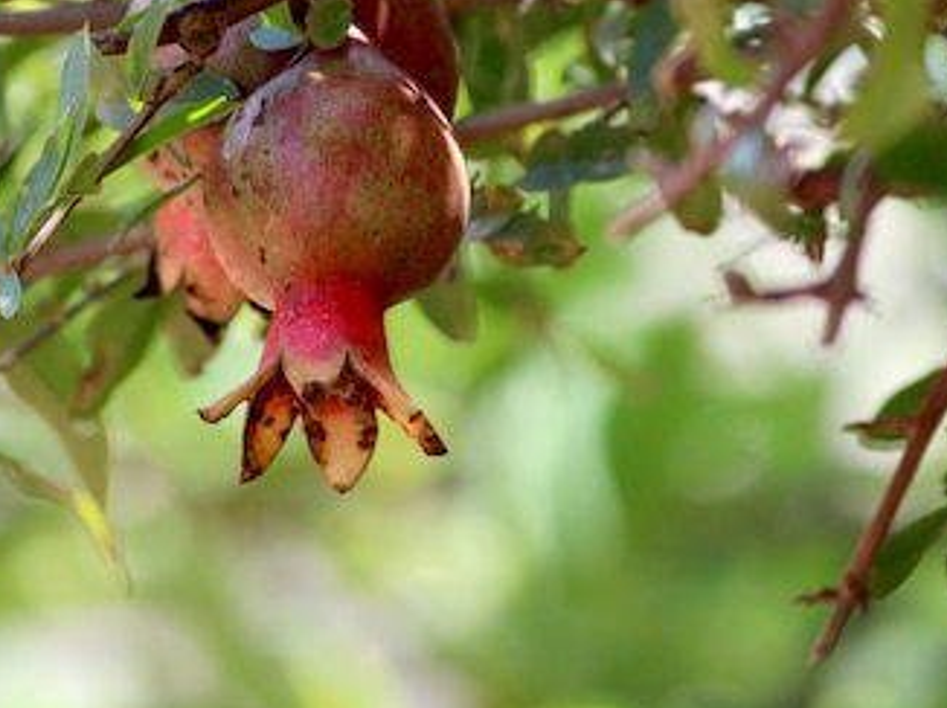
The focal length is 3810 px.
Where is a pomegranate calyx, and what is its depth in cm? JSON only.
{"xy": [323, 396], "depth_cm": 84.0}
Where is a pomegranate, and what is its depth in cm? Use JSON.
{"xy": [335, 245], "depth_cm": 83.5}
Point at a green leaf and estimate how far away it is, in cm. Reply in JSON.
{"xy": [896, 50], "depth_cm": 66.4}
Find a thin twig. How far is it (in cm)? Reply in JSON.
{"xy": [928, 422], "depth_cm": 103.4}
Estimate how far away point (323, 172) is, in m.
0.832
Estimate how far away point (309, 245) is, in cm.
83.4
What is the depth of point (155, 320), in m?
1.128
